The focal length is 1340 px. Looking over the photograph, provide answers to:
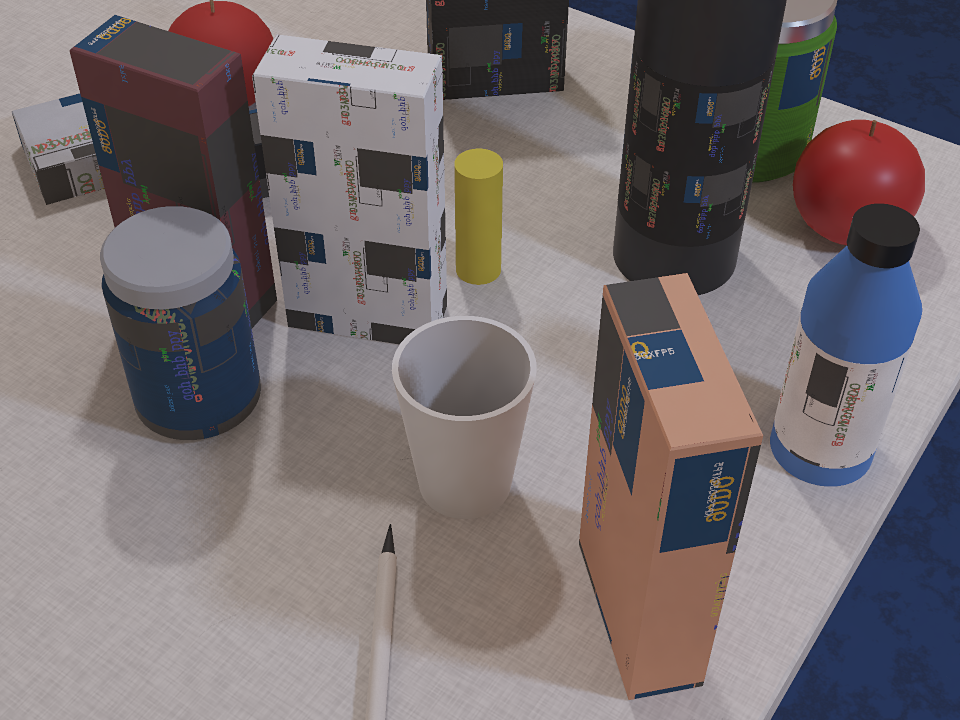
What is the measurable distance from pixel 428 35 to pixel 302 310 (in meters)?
0.26

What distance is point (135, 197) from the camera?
0.73 meters

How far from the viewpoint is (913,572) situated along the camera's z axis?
1.74 metres

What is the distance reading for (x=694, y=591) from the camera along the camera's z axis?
0.56m

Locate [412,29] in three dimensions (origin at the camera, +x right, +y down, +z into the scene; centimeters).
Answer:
(-5.0, -24.6, 99.6)

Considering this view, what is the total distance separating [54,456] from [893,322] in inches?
17.07

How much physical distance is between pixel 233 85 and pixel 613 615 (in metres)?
0.32

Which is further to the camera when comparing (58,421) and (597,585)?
(58,421)

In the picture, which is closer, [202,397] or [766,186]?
[202,397]

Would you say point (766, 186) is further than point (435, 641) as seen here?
Yes

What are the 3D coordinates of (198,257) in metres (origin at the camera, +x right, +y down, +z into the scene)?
(-0.137, -0.050, 0.652)

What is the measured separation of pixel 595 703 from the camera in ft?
2.01

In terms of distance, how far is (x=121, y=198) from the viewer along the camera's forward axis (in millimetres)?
735

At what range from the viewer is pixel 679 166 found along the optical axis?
729 mm

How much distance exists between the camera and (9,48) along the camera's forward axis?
3.207 ft

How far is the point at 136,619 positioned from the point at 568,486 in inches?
8.92

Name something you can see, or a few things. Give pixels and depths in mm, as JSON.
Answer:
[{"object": "cylinder", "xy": [478, 215], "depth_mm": 765}]

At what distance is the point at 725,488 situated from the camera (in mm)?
507
